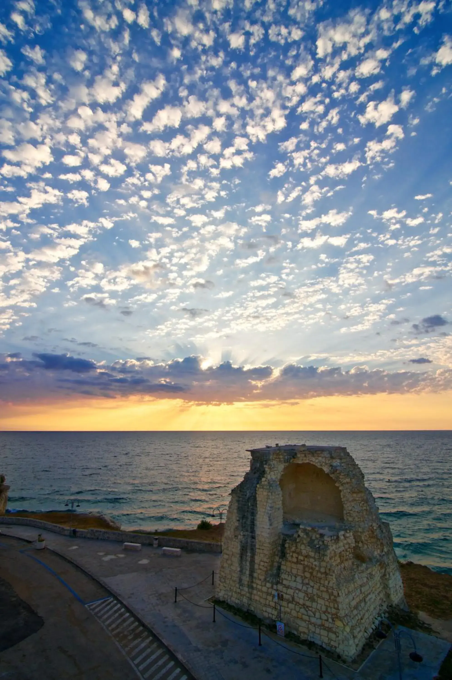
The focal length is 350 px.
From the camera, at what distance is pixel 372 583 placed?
15938mm

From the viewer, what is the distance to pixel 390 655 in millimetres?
14031

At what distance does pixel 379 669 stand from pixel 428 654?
2571 millimetres

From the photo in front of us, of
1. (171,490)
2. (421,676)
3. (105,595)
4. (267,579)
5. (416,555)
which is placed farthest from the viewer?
(171,490)

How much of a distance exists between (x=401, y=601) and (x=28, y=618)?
1843 centimetres

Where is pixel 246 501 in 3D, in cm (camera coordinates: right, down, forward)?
(101, 798, 1734)

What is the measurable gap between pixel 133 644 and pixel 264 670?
18.5ft

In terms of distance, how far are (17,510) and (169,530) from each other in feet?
78.1

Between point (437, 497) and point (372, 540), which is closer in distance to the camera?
point (372, 540)

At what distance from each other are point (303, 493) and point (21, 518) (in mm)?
30561

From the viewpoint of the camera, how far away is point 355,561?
15.6 m

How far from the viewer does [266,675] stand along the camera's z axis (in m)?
12.9

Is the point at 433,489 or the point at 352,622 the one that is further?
the point at 433,489

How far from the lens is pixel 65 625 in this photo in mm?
16516

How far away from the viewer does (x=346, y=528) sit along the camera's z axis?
53.7ft

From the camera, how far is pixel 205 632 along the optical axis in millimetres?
15484

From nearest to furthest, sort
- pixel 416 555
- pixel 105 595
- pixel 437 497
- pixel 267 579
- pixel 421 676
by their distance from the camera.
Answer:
1. pixel 421 676
2. pixel 267 579
3. pixel 105 595
4. pixel 416 555
5. pixel 437 497

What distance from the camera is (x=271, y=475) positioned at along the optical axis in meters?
17.2

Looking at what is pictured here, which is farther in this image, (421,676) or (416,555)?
(416,555)

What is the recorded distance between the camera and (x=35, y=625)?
54.1 feet

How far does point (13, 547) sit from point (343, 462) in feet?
87.7

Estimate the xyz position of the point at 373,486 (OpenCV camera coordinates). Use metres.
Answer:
(29.16, 29.07, 69.81)

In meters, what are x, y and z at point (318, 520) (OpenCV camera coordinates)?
(4.75, 9.29, 18.11)
